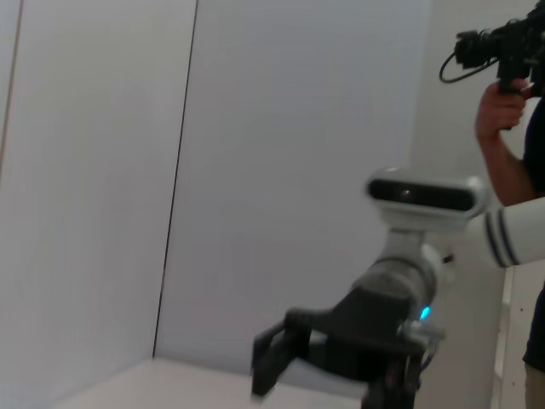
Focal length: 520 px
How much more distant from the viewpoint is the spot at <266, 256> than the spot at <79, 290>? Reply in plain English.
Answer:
How much farther the spot at <266, 256> is than the spot at <79, 290> from the camera: 18.7 cm.
